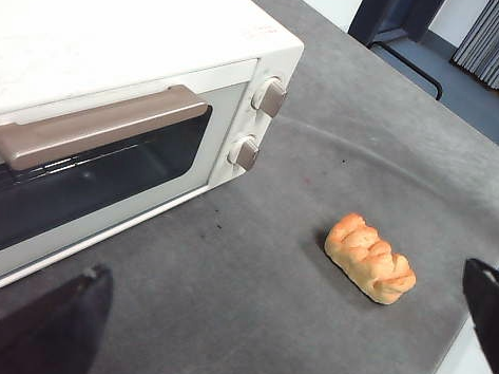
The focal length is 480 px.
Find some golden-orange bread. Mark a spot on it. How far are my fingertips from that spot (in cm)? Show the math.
Where the fingertips would meet: at (293, 275), depth ≈ 12.3 cm
Golden-orange bread: at (369, 258), depth ≈ 51.6 cm
Ahead = object depth − fingertip depth = 51.6 − 12.3 = 39.3 cm
Right of the fingertips ≈ 8.5 cm
Down from the fingertips ≈ 7.6 cm
Distance = √(ahead² + right² + down²) = √(39.3² + 8.5² + 7.6²) = 40.9 cm
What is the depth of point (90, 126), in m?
0.280
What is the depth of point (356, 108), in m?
0.834
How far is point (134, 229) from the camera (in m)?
0.473
